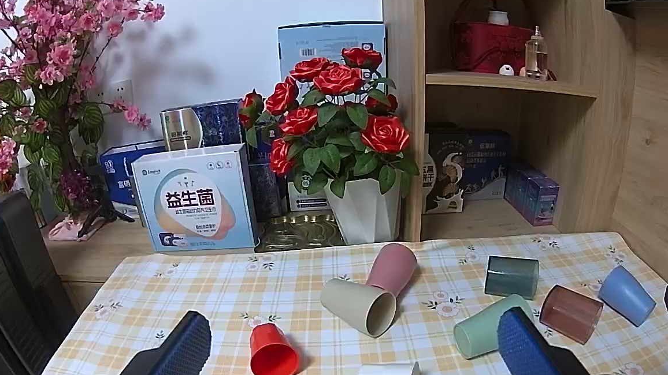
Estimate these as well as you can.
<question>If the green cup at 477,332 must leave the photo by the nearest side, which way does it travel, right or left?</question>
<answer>right</answer>
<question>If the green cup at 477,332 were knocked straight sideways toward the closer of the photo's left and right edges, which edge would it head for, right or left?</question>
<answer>right</answer>
